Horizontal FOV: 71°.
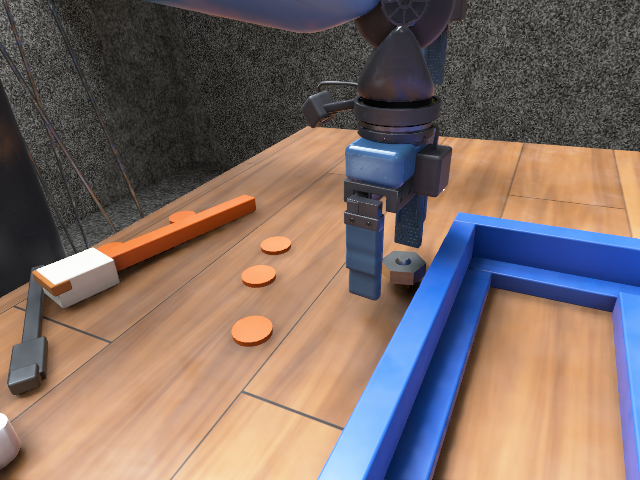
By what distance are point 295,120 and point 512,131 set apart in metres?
1.23

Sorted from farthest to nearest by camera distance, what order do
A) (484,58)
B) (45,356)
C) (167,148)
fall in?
(167,148)
(484,58)
(45,356)

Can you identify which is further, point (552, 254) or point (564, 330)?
point (552, 254)

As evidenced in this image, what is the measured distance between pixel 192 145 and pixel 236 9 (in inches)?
119.77

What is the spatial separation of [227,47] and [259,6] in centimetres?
264.9

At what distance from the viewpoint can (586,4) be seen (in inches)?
73.80

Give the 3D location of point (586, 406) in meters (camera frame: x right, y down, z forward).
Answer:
(0.185, 0.116, 0.313)

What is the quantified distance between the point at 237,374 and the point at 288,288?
120mm

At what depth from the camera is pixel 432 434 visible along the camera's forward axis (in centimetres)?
27.9

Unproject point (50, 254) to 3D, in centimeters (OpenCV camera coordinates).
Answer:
(-50.8, 2.7, 84.9)

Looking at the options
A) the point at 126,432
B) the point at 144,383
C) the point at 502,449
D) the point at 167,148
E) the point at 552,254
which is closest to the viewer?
the point at 502,449

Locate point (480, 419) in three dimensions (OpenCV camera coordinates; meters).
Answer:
(0.110, 0.123, 0.308)

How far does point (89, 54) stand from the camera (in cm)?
243.2

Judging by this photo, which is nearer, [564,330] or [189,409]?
[189,409]

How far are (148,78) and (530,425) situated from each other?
9.870ft

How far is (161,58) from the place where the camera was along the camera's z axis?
2876 millimetres

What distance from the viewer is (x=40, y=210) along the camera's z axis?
0.82m

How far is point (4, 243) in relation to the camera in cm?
77.0

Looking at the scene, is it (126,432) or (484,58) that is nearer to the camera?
(126,432)

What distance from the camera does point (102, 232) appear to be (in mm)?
2405

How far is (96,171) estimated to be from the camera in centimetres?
259.3

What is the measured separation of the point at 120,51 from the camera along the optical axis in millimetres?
2600

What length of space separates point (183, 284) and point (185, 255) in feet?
0.20
